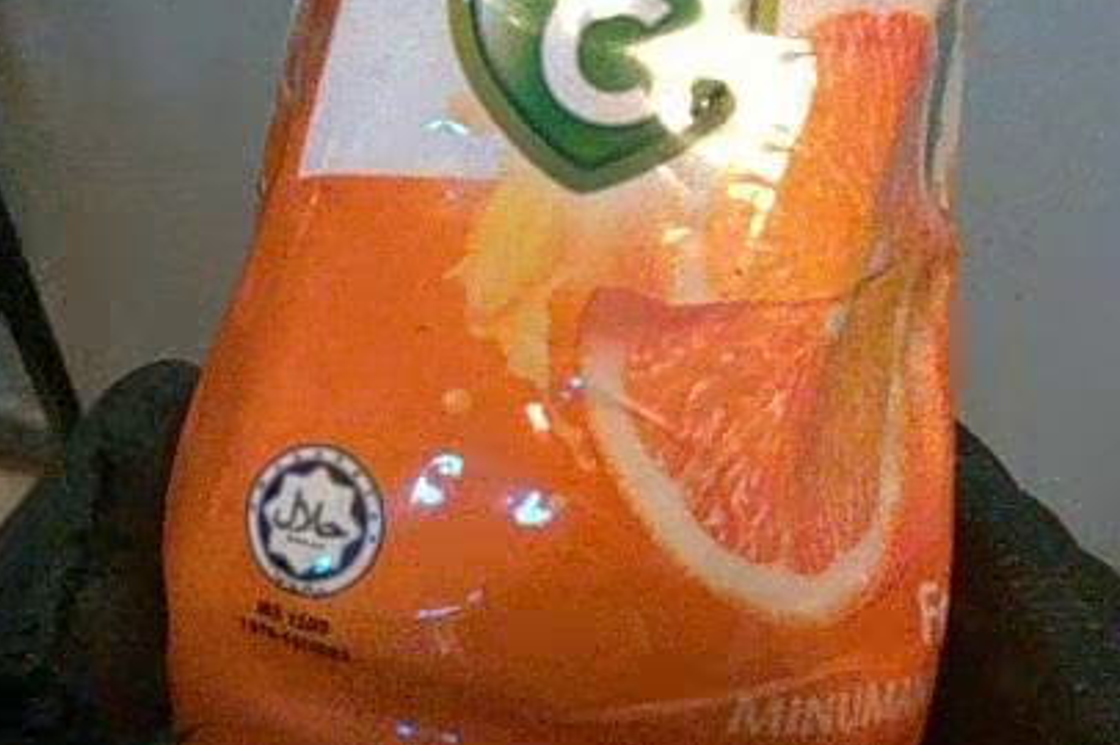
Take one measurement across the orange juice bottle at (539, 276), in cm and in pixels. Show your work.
Real span ≈ 4.3 cm
Edges: (259, 242), (948, 328)
Apparent span = √((948 − 259)² + (328 − 242)²) = 694 px
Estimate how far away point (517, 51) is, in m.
0.064
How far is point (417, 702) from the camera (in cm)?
6.2
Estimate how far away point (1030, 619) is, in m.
0.064
